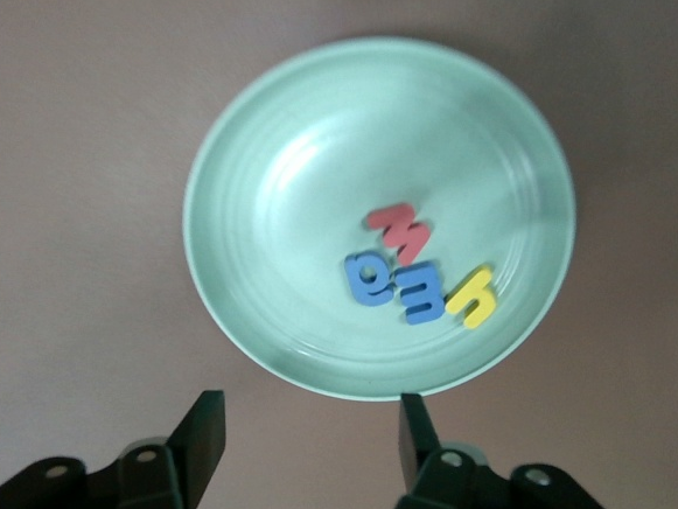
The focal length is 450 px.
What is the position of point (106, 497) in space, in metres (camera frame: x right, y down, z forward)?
(-0.054, 0.056, 0.104)

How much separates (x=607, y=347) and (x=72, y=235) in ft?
1.105

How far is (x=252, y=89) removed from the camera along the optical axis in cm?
20.5

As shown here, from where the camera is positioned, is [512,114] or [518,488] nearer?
[518,488]

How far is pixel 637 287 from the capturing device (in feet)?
0.872

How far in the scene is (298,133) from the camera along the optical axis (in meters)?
0.232

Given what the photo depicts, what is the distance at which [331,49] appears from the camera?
0.195 m

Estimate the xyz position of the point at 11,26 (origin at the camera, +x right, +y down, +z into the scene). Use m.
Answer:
(-0.162, -0.113, 0.223)

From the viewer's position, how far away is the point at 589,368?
0.956 feet

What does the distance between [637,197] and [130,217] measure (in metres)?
0.285

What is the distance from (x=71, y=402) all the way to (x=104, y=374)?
4.0 centimetres

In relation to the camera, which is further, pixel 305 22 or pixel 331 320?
pixel 331 320

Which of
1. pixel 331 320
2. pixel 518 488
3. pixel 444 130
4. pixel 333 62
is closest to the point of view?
pixel 518 488

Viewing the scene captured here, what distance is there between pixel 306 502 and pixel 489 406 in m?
0.166

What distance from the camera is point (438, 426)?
1.043ft

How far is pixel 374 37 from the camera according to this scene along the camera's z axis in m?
0.218

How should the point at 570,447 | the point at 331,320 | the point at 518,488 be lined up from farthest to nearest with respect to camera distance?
1. the point at 570,447
2. the point at 331,320
3. the point at 518,488

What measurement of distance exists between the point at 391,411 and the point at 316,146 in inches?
7.45

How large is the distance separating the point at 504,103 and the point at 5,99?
254 millimetres

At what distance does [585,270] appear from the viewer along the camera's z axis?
0.263m

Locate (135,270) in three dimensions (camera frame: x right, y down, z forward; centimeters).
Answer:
(-12.4, 1.0, 27.6)

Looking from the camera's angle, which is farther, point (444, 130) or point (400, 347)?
point (400, 347)

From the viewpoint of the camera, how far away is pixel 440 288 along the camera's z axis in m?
0.261
